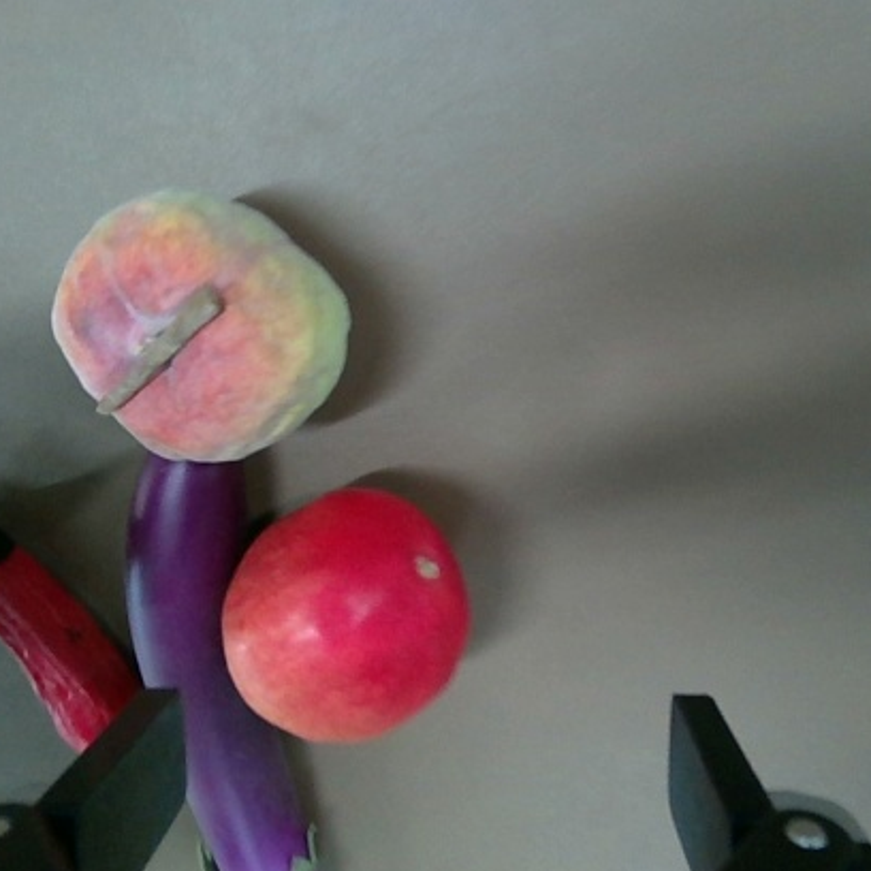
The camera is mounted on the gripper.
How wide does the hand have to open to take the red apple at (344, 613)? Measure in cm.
7.6 cm
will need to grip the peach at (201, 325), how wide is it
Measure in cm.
7.4 cm
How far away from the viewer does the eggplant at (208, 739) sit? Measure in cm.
29.0 cm
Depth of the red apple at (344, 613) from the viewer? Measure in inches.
9.3 in
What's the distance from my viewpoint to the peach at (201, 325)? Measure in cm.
21.3 cm
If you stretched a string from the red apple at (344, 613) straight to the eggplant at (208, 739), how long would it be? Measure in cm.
9.8 cm
